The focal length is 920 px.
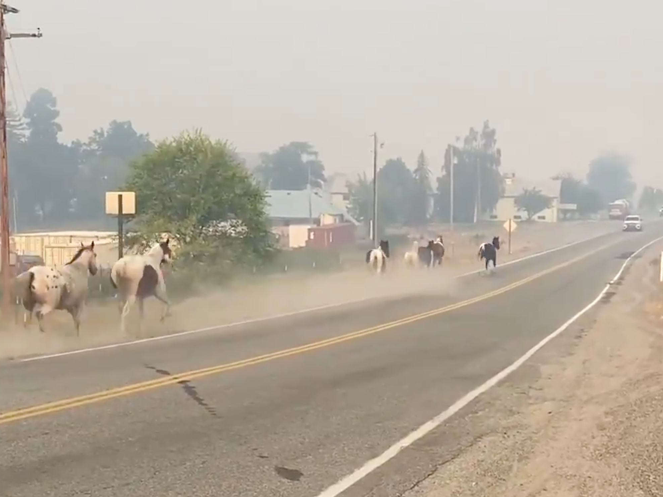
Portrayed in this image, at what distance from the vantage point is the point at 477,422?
11.0 meters

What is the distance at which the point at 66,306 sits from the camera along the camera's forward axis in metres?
20.0

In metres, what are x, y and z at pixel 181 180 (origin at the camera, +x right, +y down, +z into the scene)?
(-7.30, -3.28, 44.33)

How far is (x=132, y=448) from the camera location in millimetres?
9003

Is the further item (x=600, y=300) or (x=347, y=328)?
(x=600, y=300)

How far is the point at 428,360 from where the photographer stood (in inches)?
657

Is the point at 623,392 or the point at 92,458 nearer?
the point at 92,458

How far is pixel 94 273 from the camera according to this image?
2134 centimetres

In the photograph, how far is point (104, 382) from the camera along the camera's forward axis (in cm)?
1304

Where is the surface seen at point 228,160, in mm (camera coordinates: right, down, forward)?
(-5124, -4365, 45585)

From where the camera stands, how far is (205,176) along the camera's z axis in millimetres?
44134

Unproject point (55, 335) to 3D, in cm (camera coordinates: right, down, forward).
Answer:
(-605, 189, 1996)

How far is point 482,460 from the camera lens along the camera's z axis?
29.4ft

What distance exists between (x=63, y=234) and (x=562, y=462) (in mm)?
69391

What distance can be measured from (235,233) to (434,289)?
11.4 metres

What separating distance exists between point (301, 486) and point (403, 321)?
649 inches

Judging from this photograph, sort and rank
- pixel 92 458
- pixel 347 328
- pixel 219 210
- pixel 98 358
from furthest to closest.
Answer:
pixel 219 210, pixel 347 328, pixel 98 358, pixel 92 458

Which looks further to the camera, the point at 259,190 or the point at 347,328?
the point at 259,190

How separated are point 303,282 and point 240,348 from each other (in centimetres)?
2288

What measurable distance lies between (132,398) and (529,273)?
38.5m

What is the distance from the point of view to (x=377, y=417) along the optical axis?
11142mm

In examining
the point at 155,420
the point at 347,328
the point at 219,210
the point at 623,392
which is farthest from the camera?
the point at 219,210

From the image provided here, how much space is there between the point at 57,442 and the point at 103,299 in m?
25.0
